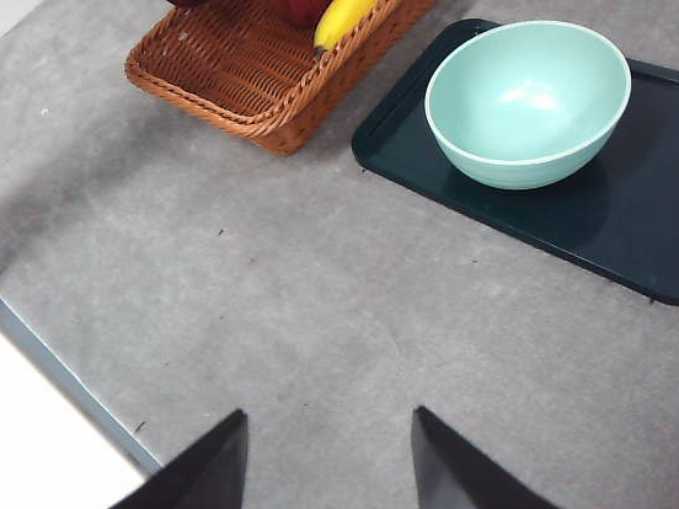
Q: Is the teal bowl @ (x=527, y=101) right of the gripper or left of it?
A: Right, I think.
Q: How much does the wrist need to advance for the fingertips to be even with the teal bowl?
A: 31.4 cm more.
